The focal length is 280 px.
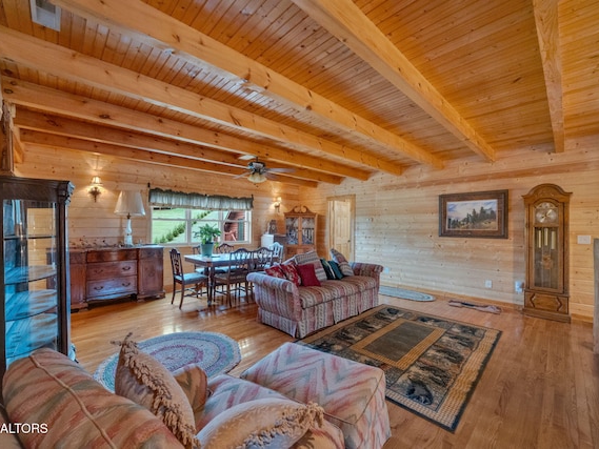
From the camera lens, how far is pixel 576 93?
2815mm

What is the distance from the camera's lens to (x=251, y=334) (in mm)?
3232

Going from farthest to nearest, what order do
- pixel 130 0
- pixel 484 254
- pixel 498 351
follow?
pixel 484 254 > pixel 498 351 > pixel 130 0

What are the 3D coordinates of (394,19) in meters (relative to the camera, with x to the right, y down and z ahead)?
(0.59, -1.30, 1.77)

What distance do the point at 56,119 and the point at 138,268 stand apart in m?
2.40

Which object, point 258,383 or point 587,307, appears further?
point 587,307

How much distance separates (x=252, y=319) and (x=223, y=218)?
3.10 m

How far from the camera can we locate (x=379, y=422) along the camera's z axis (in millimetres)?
1557

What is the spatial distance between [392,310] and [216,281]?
9.06ft

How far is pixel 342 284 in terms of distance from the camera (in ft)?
12.2

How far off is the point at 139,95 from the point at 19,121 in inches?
73.5

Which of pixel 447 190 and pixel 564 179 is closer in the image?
pixel 564 179

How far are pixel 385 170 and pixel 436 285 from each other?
235 cm

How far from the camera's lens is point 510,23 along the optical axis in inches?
73.4

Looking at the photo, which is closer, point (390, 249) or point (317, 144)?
point (317, 144)

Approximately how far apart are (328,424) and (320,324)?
89.9 inches

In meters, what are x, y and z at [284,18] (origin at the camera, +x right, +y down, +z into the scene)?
(-0.10, -1.30, 1.74)

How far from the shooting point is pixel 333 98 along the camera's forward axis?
2.79 metres

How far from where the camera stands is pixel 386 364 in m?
2.62

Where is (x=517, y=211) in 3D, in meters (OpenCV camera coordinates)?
(3.42, -0.20, 4.50)

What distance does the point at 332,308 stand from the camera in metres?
3.51

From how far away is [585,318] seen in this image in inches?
154

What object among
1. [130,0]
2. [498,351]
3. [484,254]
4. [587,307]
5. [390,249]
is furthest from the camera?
[390,249]
